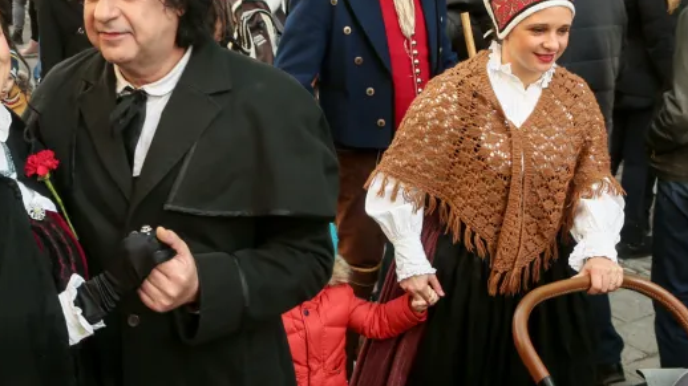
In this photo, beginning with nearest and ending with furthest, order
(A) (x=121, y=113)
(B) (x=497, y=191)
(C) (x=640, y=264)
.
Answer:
1. (A) (x=121, y=113)
2. (B) (x=497, y=191)
3. (C) (x=640, y=264)

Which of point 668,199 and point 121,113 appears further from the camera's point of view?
point 668,199

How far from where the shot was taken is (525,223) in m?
2.86

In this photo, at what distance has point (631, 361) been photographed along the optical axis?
14.8 feet

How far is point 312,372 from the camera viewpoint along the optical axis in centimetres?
272

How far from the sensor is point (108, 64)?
6.74 ft

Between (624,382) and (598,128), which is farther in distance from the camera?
(624,382)

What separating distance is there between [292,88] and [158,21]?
330 mm

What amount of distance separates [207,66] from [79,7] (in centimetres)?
318

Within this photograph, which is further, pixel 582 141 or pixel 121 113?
pixel 582 141

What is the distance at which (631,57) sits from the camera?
5414 mm

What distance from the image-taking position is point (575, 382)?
9.78 ft

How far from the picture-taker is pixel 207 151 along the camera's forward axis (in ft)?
6.18

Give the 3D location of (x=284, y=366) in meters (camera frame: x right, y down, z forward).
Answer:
(-0.14, 0.39, 2.13)

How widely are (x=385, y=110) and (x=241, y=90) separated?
6.04 feet

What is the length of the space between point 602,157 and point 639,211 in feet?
9.66

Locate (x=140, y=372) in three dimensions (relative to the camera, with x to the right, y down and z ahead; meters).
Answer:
(-0.42, 0.37, 1.92)

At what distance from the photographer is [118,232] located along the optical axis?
1896 millimetres

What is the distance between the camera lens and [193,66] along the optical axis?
1.95 m

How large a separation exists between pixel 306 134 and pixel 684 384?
1111 millimetres

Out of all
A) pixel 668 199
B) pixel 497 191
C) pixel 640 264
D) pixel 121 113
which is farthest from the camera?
pixel 640 264

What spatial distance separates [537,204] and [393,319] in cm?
54

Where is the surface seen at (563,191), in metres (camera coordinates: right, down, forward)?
(0.64, -0.01, 2.89)
